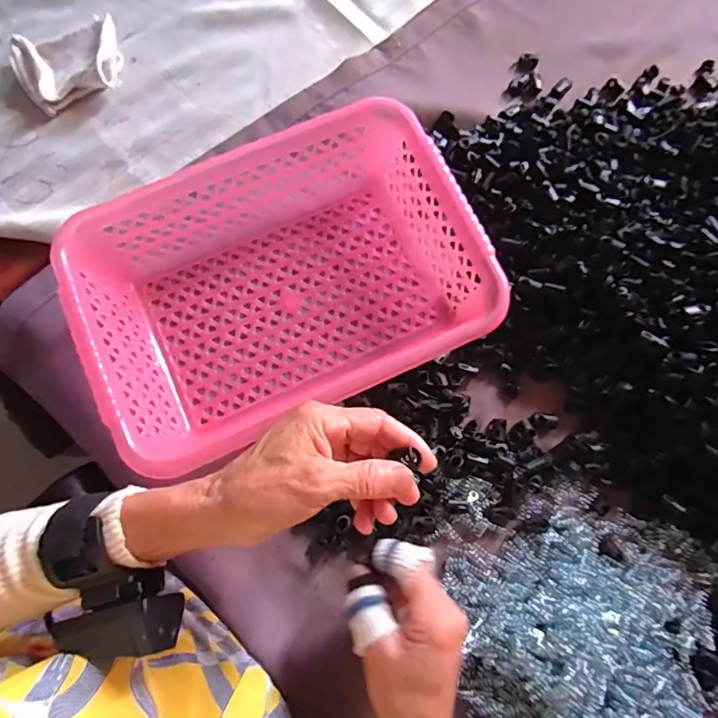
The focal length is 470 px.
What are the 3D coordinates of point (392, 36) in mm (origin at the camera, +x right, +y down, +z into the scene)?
(35, -336, 492)

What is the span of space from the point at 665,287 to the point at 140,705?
468 mm

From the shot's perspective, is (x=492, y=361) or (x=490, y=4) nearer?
(x=492, y=361)

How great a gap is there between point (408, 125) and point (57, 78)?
35.5cm

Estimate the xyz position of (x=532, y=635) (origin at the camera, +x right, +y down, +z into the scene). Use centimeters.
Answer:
(13.0, 20.8, 35.4)

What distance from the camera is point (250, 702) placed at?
0.32 m

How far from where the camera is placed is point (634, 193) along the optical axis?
1.334 feet

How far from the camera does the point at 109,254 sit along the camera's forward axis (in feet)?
1.31

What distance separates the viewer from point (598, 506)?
0.39 meters

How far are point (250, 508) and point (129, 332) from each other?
0.742 feet

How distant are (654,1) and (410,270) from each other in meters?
0.41

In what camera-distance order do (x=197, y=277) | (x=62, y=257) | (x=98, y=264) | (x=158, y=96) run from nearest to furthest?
(x=62, y=257), (x=98, y=264), (x=197, y=277), (x=158, y=96)

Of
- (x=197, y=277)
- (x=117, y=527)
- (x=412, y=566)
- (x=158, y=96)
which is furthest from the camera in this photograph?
(x=158, y=96)

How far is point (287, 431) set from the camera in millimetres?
262

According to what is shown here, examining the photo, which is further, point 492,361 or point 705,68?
point 705,68

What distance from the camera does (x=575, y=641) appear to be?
0.35 meters

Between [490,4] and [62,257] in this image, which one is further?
[490,4]

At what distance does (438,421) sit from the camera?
1.322 feet

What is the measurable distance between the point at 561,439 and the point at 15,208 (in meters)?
0.54

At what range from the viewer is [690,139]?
419 millimetres

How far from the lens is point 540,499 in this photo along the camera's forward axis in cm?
39.4

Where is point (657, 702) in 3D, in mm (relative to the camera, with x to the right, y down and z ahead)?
(227, 261, 360)

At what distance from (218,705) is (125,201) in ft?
1.23
